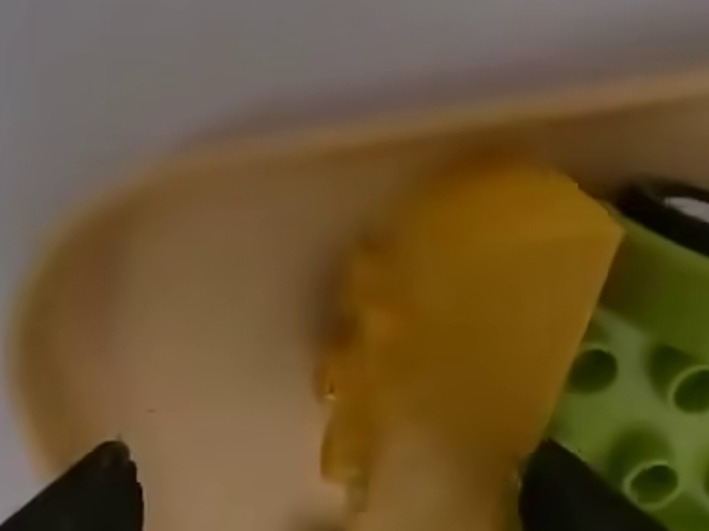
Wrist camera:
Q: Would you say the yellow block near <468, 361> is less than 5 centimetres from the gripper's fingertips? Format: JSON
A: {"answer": true}
